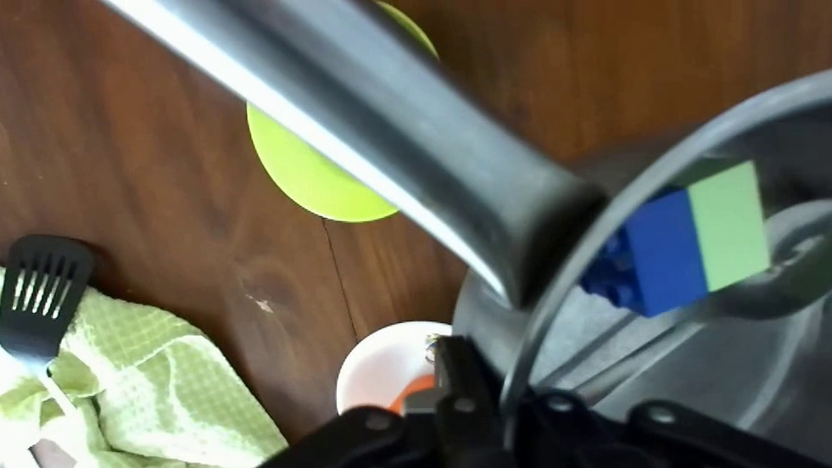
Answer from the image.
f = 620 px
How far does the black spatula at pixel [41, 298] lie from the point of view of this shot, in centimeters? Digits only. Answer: 50.0
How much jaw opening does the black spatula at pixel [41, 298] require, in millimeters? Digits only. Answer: 65
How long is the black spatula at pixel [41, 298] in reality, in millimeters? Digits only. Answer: 107
